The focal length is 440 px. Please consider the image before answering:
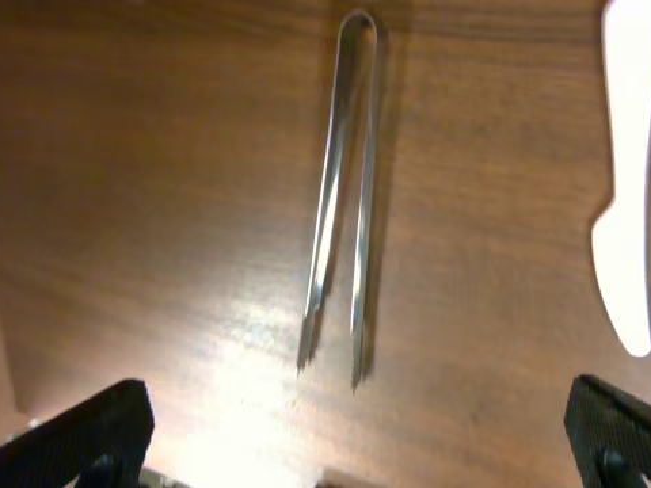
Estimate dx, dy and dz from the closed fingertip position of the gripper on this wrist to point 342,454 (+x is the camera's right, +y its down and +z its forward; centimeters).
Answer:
(0.6, 12.2, 23.0)

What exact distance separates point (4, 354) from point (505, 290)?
19.97 inches

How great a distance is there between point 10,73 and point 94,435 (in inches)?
15.18

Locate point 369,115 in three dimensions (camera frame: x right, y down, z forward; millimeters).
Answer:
(25, -72, 247)

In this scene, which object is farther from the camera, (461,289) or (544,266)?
(461,289)

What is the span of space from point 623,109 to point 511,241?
8.2 cm

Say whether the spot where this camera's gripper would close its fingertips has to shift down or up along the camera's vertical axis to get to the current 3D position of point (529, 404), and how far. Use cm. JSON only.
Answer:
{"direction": "down", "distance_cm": 6.2}

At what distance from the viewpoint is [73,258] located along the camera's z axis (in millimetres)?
392

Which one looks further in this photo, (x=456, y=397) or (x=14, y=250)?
(x=14, y=250)

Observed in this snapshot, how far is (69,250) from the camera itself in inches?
15.38

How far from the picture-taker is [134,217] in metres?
0.35

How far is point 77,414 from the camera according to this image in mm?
79

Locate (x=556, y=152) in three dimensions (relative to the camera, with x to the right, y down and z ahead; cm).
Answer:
(11.6, -4.6, 21.1)

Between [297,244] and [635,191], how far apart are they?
0.19 m

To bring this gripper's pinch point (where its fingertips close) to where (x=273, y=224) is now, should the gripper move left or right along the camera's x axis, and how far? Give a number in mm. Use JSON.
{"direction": "left", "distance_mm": 41}

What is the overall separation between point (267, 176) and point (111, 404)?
215 millimetres

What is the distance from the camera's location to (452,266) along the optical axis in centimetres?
25.0

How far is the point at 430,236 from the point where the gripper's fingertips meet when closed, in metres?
0.17

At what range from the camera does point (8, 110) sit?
374 millimetres

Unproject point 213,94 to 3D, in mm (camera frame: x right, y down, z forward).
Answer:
(-71, -96, 288)

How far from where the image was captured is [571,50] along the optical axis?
197 millimetres

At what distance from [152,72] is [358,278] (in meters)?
0.20

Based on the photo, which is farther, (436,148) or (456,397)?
(456,397)

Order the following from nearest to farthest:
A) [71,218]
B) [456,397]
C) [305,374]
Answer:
1. [456,397]
2. [305,374]
3. [71,218]

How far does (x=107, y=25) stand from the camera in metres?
0.31

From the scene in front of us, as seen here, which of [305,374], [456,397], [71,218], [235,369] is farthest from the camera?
[71,218]

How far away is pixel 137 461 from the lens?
0.308 feet
